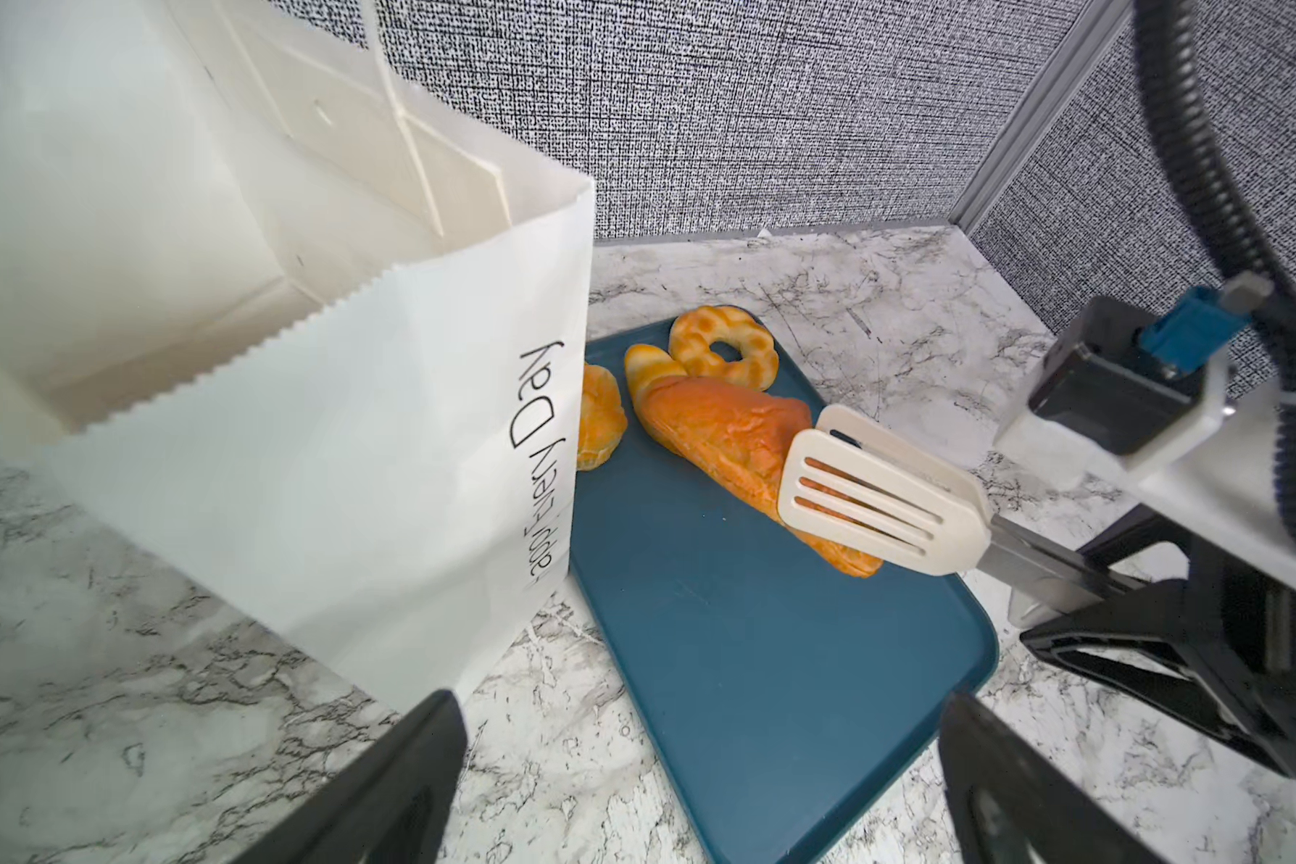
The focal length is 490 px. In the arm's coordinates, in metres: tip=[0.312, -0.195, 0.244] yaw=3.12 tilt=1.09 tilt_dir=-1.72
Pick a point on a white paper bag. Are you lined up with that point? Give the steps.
White paper bag: pixel (344, 472)
Where the gripper would land if it went straight down: (597, 777)
Offset right in the image ≈ -0.078 m
Offset up in the image ≈ 0.043 m
Image right, in the arm's axes = (cos(yaw), sin(yaw)) = (cos(3.12), sin(3.12)) = (-1.000, 0.022)
Image up, in the arm's axes = (-sin(yaw), cos(yaw)) = (-0.022, -1.000)
Move = offset right · image right + offset up · image up = -0.078 · (-1.000, 0.022) + 0.043 · (-0.022, -1.000) = (0.077, -0.045) m
New position = tip + move = (0.312, -0.195) + (0.077, -0.045) = (0.389, -0.240) m
Length of the move = √(0.077² + (-0.045)²) = 0.089 m
Lined up (within 0.02 m)? 0.089 ≥ 0.02, so no
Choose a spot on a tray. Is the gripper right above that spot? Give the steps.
Tray: pixel (794, 669)
Where the gripper would land if it went straight down: (597, 777)
Offset right in the image ≈ 0.128 m
Offset up in the image ≈ 0.058 m
Image right, in the arm's axes = (cos(yaw), sin(yaw)) = (cos(3.12), sin(3.12)) = (-1.000, 0.022)
Image up, in the arm's axes = (-sin(yaw), cos(yaw)) = (-0.022, -1.000)
Move = offset right · image right + offset up · image up = 0.128 · (-1.000, 0.022) + 0.058 · (-0.022, -1.000) = (-0.129, -0.055) m
New position = tip + move = (0.312, -0.195) + (-0.129, -0.055) = (0.183, -0.250) m
Length of the move = √((-0.129)² + (-0.055)²) = 0.140 m
Lined up (within 0.02 m)? 0.140 ≥ 0.02, so no
